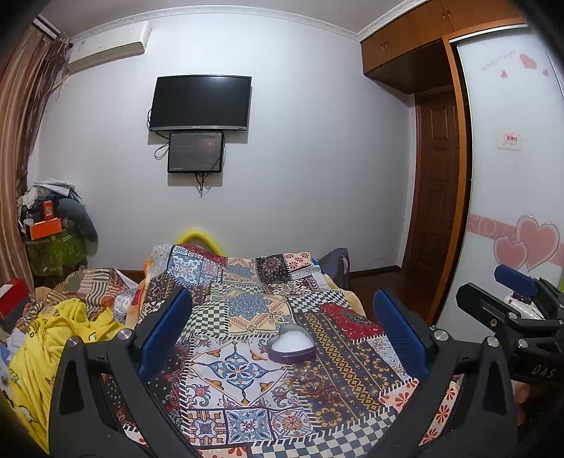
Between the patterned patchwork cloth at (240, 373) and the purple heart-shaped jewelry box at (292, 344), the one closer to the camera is the patterned patchwork cloth.
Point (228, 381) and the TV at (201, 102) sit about 1.58 m from each other.
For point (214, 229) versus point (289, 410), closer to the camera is point (289, 410).
